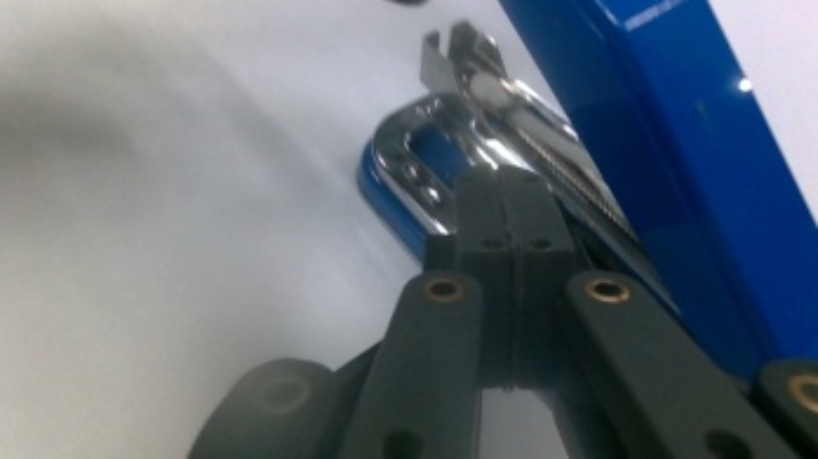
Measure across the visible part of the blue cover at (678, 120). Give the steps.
True span ≈ 2.8 cm
Endpoints: (600, 168), (747, 80)
Apparent span = sqrt((747 - 600)^2 + (168 - 80)^2) = 171 px
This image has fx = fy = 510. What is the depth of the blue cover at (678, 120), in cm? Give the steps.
Depth = focal length * true span / apparent span = 510 * 2.8 / 171 = 8.4 cm
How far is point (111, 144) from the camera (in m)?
0.149
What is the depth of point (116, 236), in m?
0.130
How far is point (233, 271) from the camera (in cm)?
12.6
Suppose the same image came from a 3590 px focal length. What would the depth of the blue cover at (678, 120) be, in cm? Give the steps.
Depth = focal length * true span / apparent span = 3590 * 2.8 / 171 = 58.8 cm
